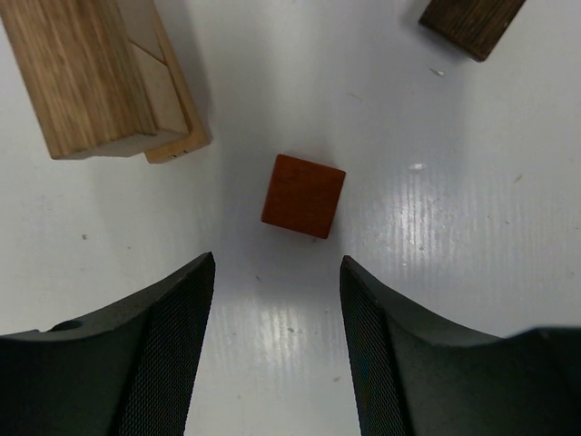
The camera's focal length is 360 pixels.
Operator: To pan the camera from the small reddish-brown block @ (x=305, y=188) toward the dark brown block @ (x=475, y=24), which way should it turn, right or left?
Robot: Right.
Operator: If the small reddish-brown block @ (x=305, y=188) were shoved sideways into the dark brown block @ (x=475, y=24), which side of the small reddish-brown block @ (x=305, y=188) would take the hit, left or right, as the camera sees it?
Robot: Right.
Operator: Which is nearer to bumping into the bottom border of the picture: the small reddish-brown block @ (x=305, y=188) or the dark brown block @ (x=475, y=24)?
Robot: The small reddish-brown block.
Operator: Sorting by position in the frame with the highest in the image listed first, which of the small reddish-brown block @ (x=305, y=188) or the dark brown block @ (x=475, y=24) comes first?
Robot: The dark brown block.
